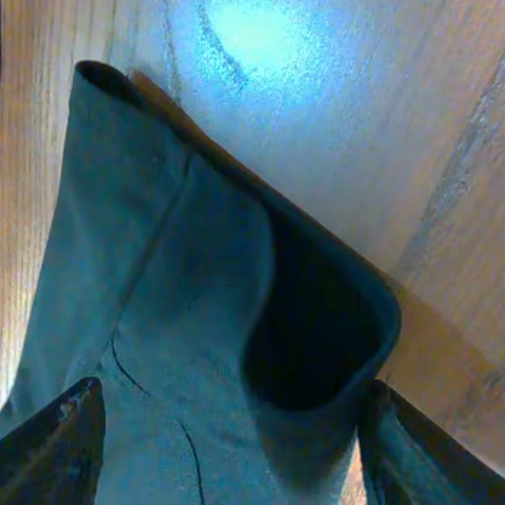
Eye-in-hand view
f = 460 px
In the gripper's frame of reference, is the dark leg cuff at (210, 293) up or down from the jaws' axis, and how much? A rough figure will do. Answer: Go 1 centimetre up.
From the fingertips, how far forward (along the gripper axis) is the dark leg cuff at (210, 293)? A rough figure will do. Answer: Around 3 centimetres forward.
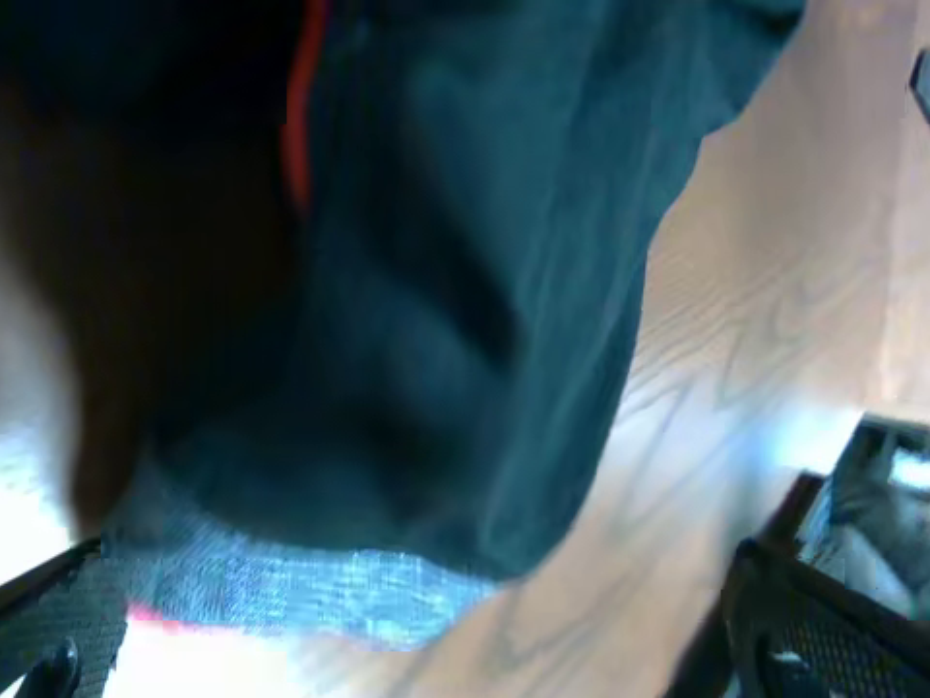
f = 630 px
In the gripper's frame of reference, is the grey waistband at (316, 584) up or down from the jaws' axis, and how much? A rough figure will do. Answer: Go 2 centimetres down.
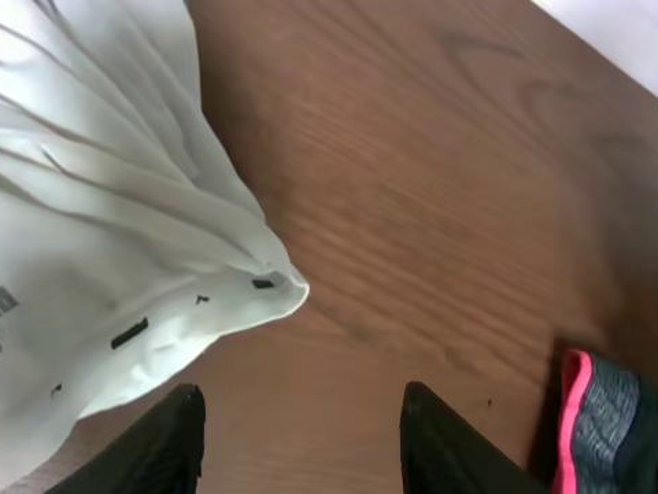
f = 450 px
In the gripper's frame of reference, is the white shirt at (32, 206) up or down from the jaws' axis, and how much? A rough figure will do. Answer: Go 3 centimetres up.
